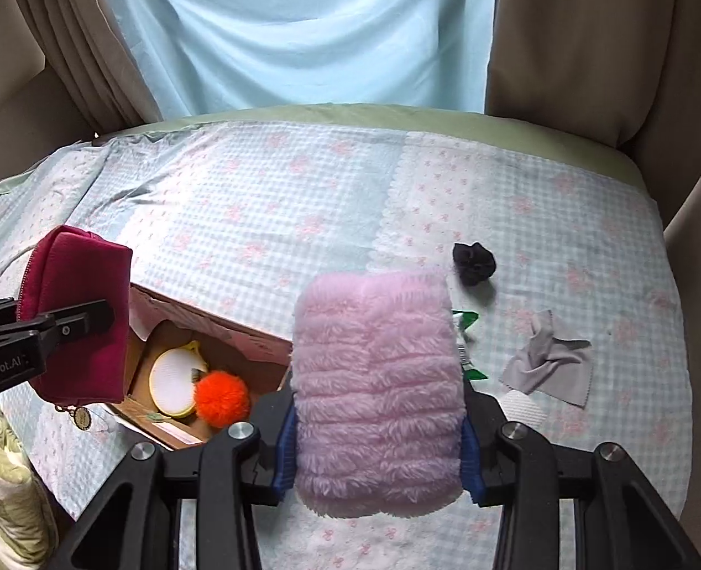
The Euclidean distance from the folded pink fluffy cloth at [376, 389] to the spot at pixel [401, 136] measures 64.3 cm.
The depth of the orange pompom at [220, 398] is 38.7 cm.
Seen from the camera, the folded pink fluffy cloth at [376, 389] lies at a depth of 8.2 cm.
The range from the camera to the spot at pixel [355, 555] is 30.7 cm.
